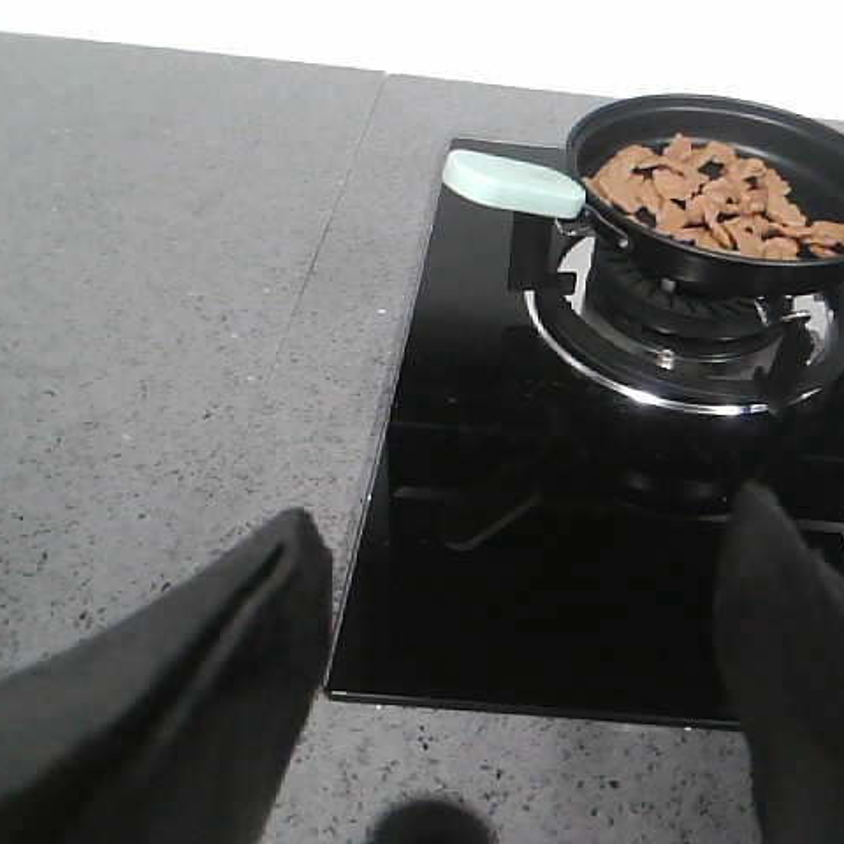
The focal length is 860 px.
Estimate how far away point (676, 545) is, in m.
0.36
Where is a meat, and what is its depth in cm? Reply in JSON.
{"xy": [716, 201], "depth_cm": 42.5}
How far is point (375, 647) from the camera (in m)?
0.31
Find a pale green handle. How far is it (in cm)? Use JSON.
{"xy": [491, 180], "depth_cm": 32.2}
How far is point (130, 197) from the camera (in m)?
0.51
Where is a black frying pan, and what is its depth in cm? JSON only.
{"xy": [843, 183], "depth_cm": 45.0}
